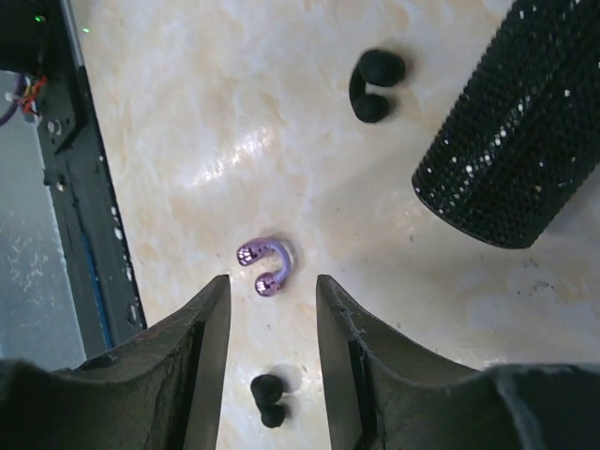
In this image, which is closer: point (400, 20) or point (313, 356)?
point (400, 20)
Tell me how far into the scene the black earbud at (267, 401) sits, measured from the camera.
~8.1 inches
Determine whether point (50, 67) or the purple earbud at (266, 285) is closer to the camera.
the purple earbud at (266, 285)
